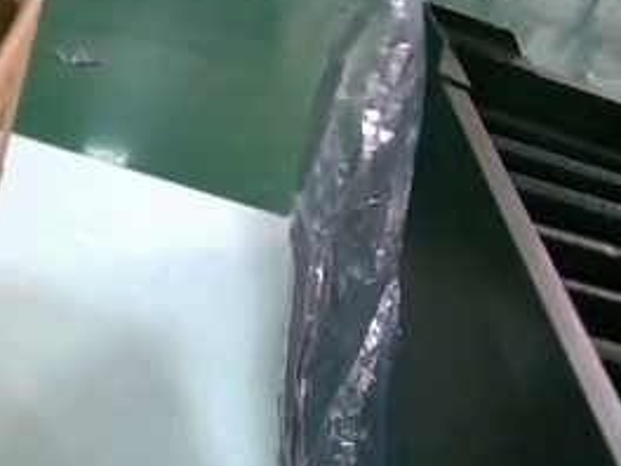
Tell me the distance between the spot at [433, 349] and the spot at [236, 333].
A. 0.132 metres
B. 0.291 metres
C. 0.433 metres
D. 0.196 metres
A
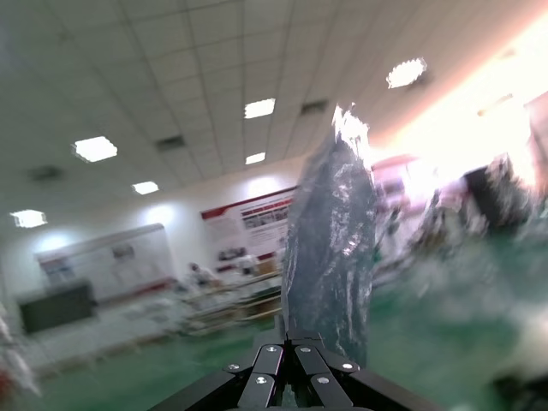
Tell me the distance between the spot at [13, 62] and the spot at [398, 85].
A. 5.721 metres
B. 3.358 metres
A
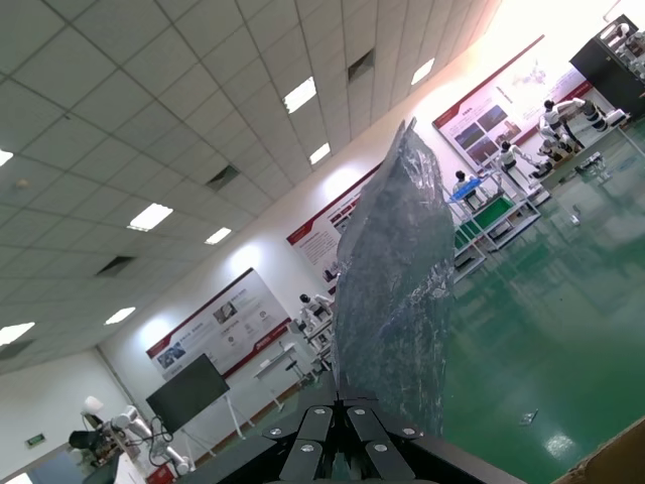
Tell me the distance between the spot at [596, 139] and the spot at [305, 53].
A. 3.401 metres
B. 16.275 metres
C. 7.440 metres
A
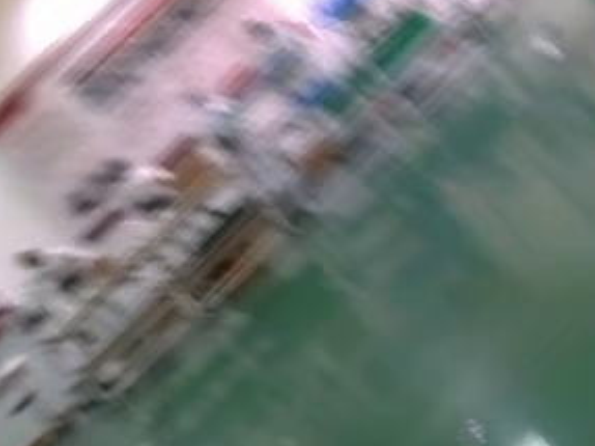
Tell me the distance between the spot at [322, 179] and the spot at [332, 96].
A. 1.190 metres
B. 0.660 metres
B
